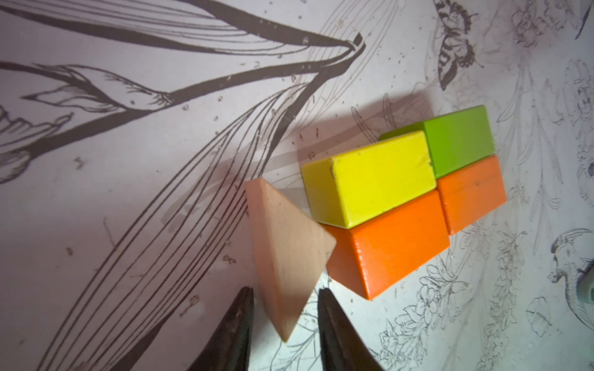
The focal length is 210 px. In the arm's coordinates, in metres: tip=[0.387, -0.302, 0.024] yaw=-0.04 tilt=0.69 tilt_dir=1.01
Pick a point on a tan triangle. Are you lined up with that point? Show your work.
Tan triangle: pixel (286, 254)
Going straight down, the gripper lands at: (287, 299)
Gap right in the picture ≈ -0.009 m
Gap up in the picture ≈ 0.023 m
Picture right, in the arm's axes = (cos(yaw), sin(yaw)) = (cos(-0.04), sin(-0.04)) = (0.999, -0.040)
Picture up, in the arm's axes = (-sin(yaw), cos(yaw)) = (0.040, 0.999)
Move = gap right × picture right + gap up × picture up = -0.009 × (0.999, -0.040) + 0.023 × (0.040, 0.999) = (-0.008, 0.023) m
New position = tip + move = (0.387, -0.302) + (-0.008, 0.023) = (0.379, -0.279) m
Distance to move = √((-0.008)² + 0.023²) = 0.024 m
Lined up (within 0.02 m)? 0.024 ≥ 0.02, so no
